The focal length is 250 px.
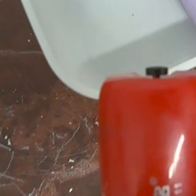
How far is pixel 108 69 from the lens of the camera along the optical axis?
9.75 inches

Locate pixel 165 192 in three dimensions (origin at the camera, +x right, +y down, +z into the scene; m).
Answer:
(0.018, 0.024, 0.064)

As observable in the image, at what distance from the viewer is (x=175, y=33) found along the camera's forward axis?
23.7 cm

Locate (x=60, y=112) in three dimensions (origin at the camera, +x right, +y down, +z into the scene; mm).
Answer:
(-32, 13, 257)

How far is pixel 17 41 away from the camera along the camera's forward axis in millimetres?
270

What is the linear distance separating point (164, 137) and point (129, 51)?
7.46 inches

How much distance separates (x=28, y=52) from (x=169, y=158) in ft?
0.743

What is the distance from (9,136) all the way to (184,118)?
22.8 centimetres

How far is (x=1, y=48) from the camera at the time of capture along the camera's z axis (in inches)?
10.73

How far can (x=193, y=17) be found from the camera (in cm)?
21.4

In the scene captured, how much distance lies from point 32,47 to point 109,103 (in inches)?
8.29

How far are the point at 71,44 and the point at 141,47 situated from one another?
2.65 inches

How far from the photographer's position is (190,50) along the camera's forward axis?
233mm

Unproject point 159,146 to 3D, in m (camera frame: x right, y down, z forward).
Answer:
(0.016, 0.012, 0.064)

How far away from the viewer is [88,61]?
252mm

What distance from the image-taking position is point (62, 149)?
0.254 m

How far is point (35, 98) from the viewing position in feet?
0.862
